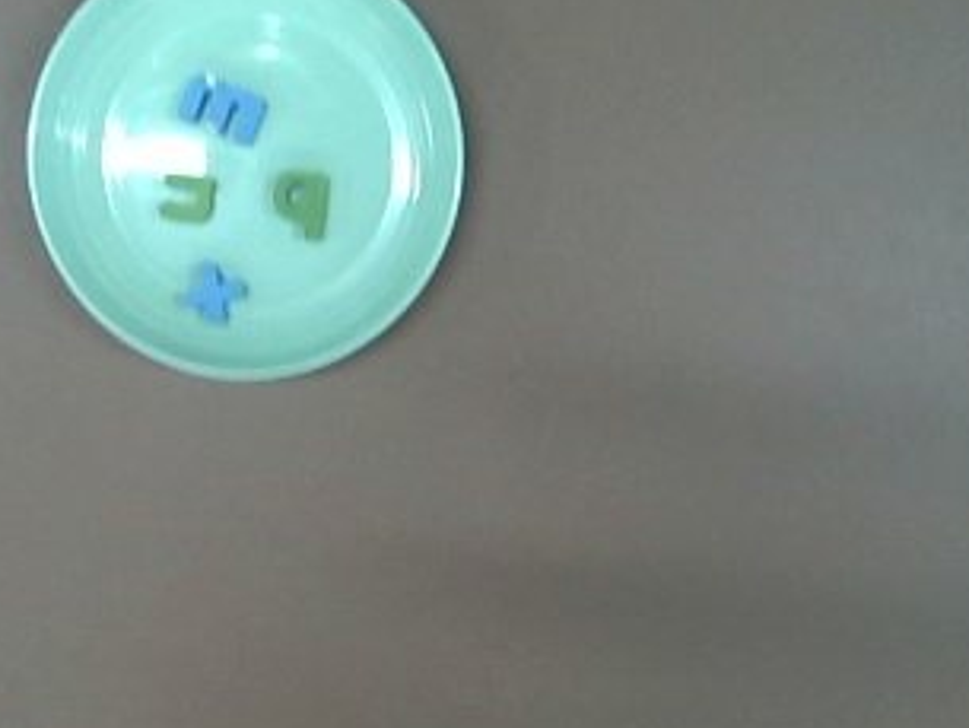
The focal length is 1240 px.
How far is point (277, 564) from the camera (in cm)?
62.3
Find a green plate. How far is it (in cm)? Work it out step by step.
Pixel: (87, 58)
Edges: (27, 155), (465, 155)
Apparent span = 465 - 27 = 438 px
Actual span: about 20.1 cm
Depth = focal length * actual span / apparent span = 1240 * 20.1 / 438 = 56.9 cm
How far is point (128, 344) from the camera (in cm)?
58.0
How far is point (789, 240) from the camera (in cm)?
59.7
